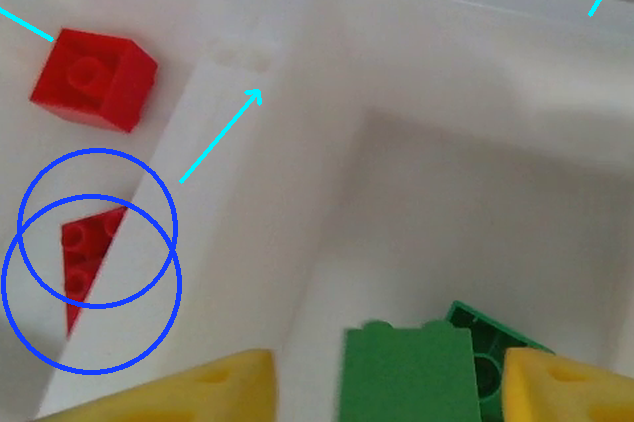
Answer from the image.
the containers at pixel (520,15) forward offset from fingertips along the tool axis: 2 inches
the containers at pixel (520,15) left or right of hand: right
